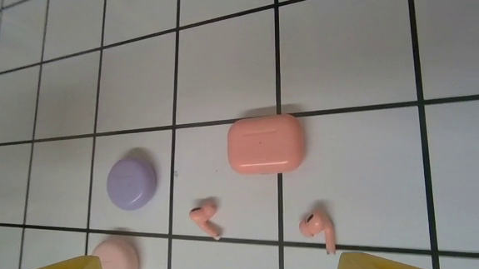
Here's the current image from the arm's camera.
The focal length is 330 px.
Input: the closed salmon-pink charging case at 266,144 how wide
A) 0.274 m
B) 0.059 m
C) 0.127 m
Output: B) 0.059 m
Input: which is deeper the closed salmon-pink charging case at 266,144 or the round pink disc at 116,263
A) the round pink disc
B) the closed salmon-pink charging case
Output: A) the round pink disc
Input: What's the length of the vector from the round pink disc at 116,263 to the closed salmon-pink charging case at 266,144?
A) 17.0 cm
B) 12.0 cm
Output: A) 17.0 cm
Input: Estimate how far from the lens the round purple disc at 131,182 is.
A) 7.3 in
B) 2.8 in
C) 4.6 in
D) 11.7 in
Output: D) 11.7 in
